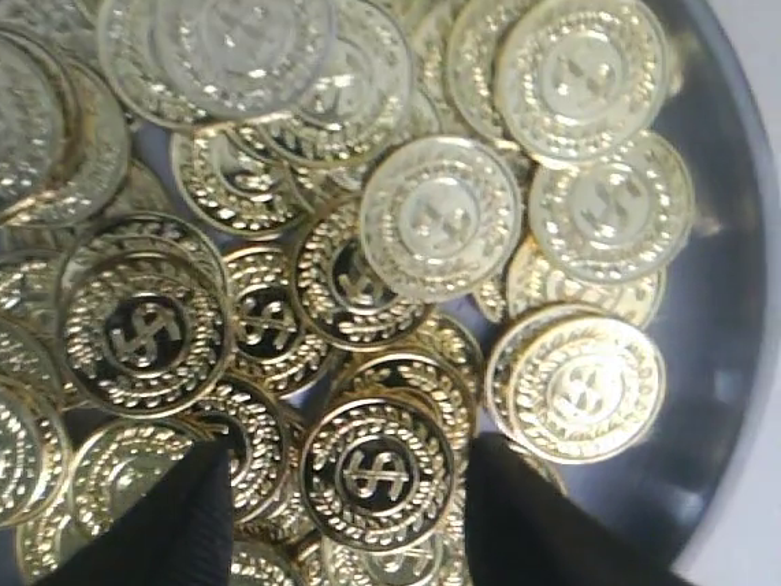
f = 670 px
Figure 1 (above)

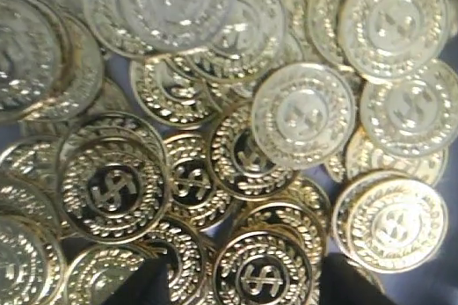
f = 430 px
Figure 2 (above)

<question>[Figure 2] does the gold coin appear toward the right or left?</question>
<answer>right</answer>
